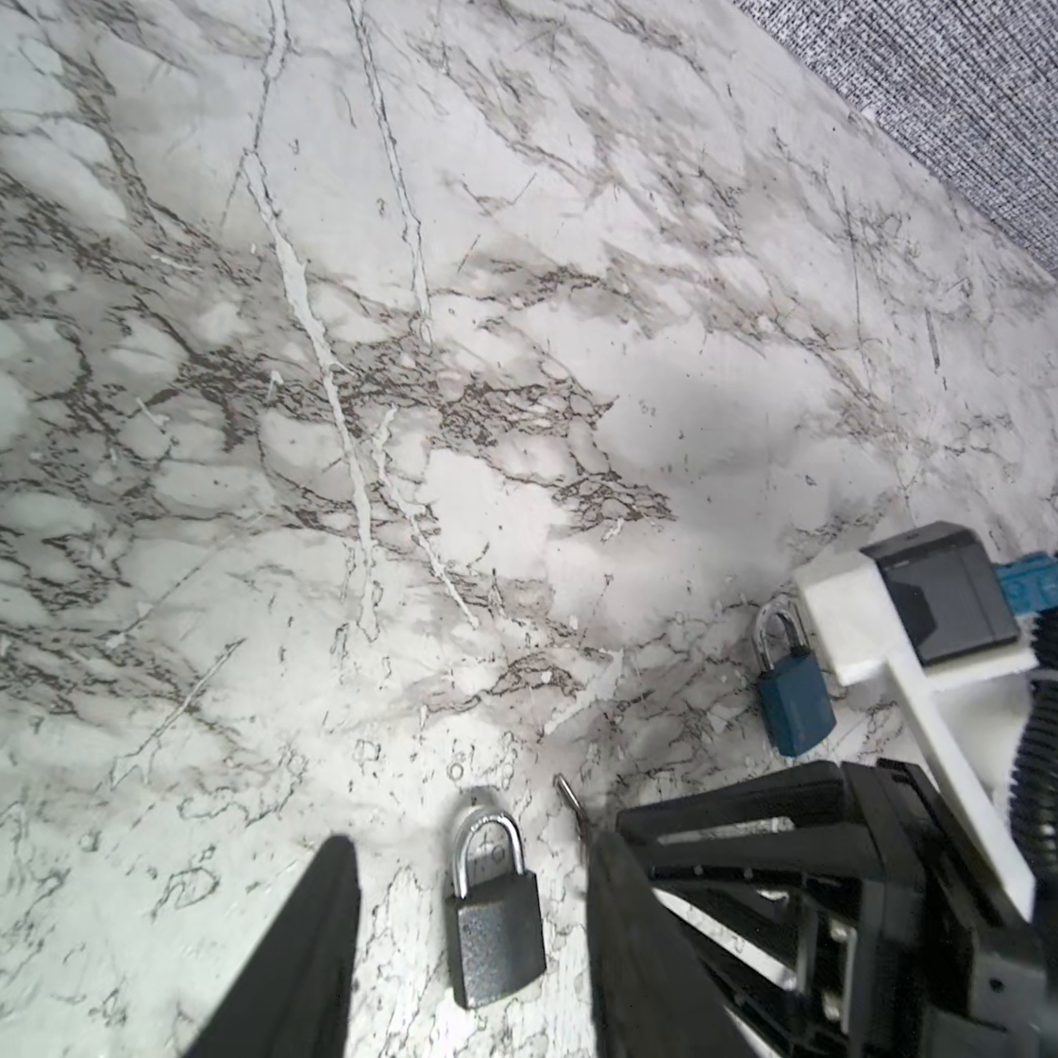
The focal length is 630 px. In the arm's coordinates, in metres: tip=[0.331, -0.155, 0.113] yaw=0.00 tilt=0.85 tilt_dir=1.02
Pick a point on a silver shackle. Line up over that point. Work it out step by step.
Silver shackle: at (482, 813)
Where the gripper would land: (271, 773)
Error right in the picture ≈ 0.068 m
Error up in the picture ≈ -0.016 m
Picture right, in the arm's axes = (cos(yaw), sin(yaw)) = (cos(0.00), sin(0.00)) = (1.000, 0.000)
Picture up, in the arm's axes = (-sin(yaw), cos(yaw)) = (0.000, 1.000)
Move = error right * picture right + error up * picture up = 0.068 * (1.000, 0.000) + (-0.016) * (0.000, 1.000) = (0.068, -0.016) m
Target = tip + move = (0.331, -0.155) + (0.068, -0.016) = (0.399, -0.171) m
Length of the move = sqrt(0.068^2 + (-0.016)^2) = 0.070 m
Lined up before moving (within 0.02 m)? 0.070 >= 0.02, so no
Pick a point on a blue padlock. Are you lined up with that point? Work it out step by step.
Blue padlock: at (791, 683)
Where the gripper would land: (271, 773)
Error right in the picture ≈ 0.227 m
Error up in the picture ≈ 0.020 m
Picture right, in the arm's axes = (cos(yaw), sin(yaw)) = (cos(0.00), sin(0.00)) = (1.000, 0.000)
Picture up, in the arm's axes = (-sin(yaw), cos(yaw)) = (0.000, 1.000)
Move = error right * picture right + error up * picture up = 0.227 * (1.000, 0.000) + 0.020 * (0.000, 1.000) = (0.227, 0.020) m
Target = tip + move = (0.331, -0.155) + (0.227, 0.020) = (0.558, -0.135) m
Length of the move = sqrt(0.227^2 + 0.020^2) = 0.228 m
Lined up (within 0.02 m)? 0.228 >= 0.02, so no
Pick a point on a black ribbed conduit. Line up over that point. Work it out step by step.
Black ribbed conduit: at (1049, 836)
Where the gripper would land: (271, 773)
Error right in the picture ≈ 0.176 m
Error up in the picture ≈ -0.015 m
Picture right, in the arm's axes = (cos(yaw), sin(yaw)) = (cos(0.00), sin(0.00)) = (1.000, 0.000)
Picture up, in the arm's axes = (-sin(yaw), cos(yaw)) = (0.000, 1.000)
Move = error right * picture right + error up * picture up = 0.176 * (1.000, 0.000) + (-0.015) * (0.000, 1.000) = (0.176, -0.015) m
Target = tip + move = (0.331, -0.155) + (0.176, -0.015) = (0.507, -0.170) m
Length of the move = sqrt(0.176^2 + (-0.015)^2) = 0.177 m
Lined up before moving (within 0.02 m)? 0.177 >= 0.02, so no
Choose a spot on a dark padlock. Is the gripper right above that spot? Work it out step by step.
Dark padlock: at (495, 911)
Where the gripper would land: (271, 773)
Error right in the picture ≈ 0.069 m
Error up in the picture ≈ -0.042 m
Picture right, in the arm's axes = (cos(yaw), sin(yaw)) = (cos(0.00), sin(0.00)) = (1.000, 0.000)
Picture up, in the arm's axes = (-sin(yaw), cos(yaw)) = (0.000, 1.000)
Move = error right * picture right + error up * picture up = 0.069 * (1.000, 0.000) + (-0.042) * (0.000, 1.000) = (0.069, -0.042) m
Target = tip + move = (0.331, -0.155) + (0.069, -0.042) = (0.400, -0.197) m
Length of the move = sqrt(0.069^2 + (-0.042)^2) = 0.081 m
Lined up (within 0.02 m)? 0.081 >= 0.02, so no
